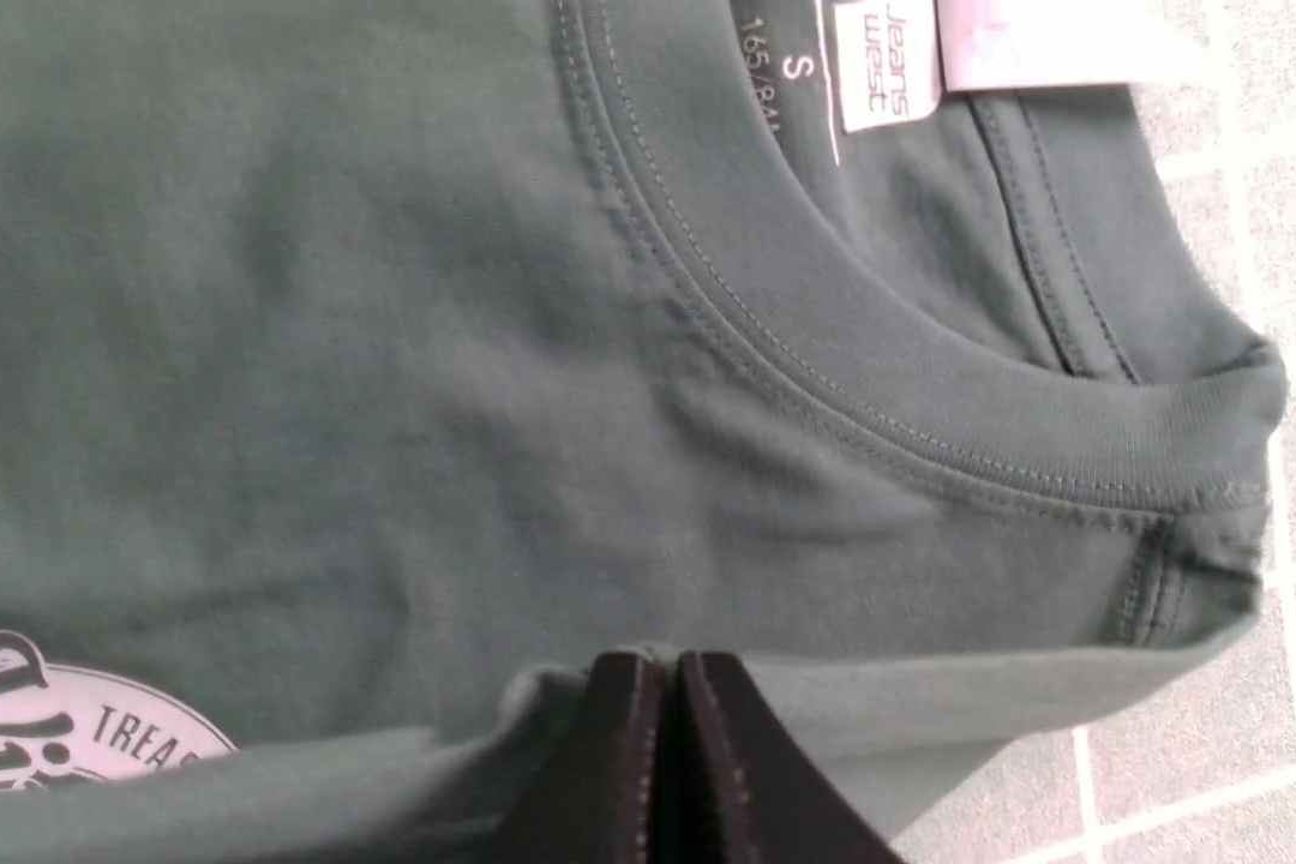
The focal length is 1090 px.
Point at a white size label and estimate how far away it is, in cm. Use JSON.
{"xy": [889, 61], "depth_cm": 18.2}
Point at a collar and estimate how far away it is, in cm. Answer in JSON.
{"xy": [921, 397], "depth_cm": 18.9}
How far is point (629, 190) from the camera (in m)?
0.176
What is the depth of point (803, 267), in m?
0.183
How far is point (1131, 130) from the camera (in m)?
0.193
